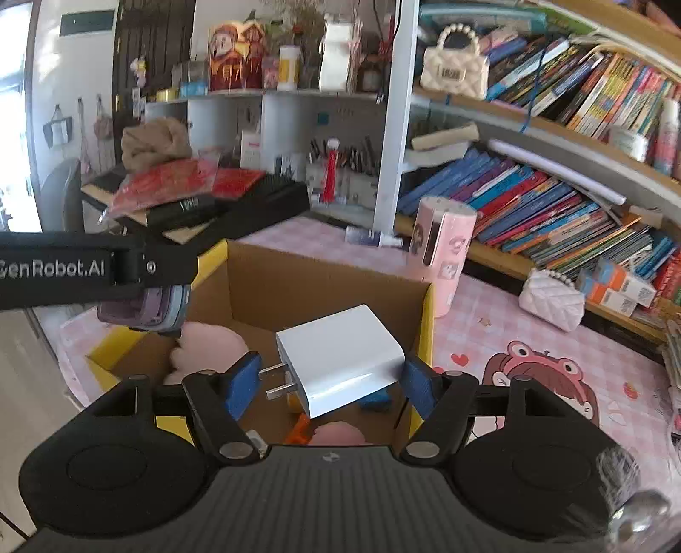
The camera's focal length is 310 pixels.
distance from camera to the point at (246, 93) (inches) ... 31.7
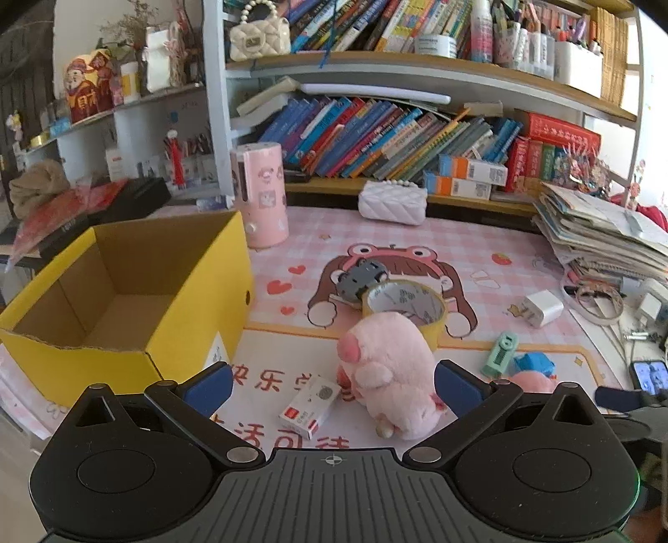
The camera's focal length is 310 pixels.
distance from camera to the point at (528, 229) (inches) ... 23.7
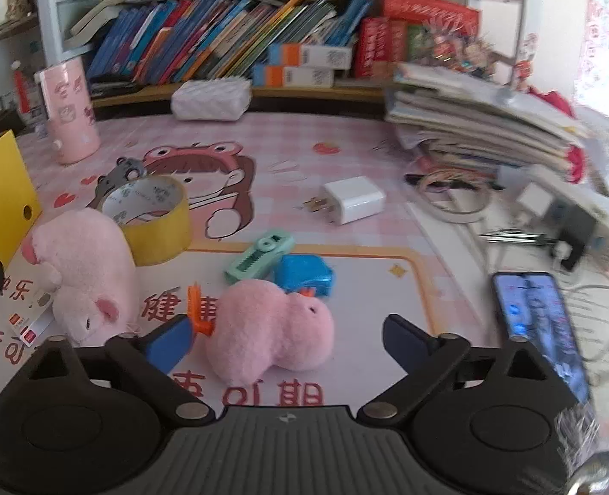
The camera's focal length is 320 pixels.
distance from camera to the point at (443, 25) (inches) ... 18.6
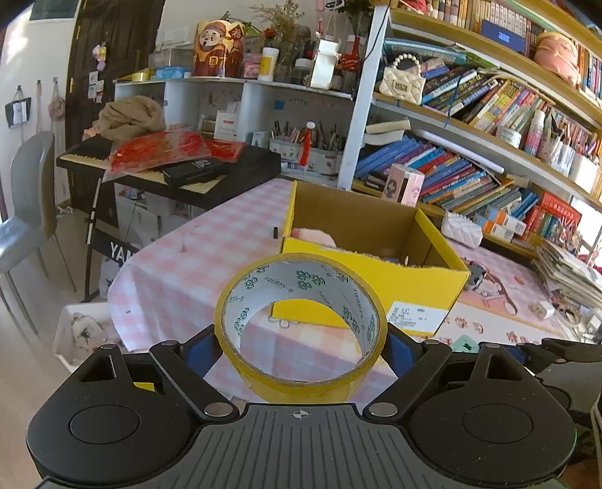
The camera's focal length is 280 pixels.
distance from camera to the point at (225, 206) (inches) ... 24.6
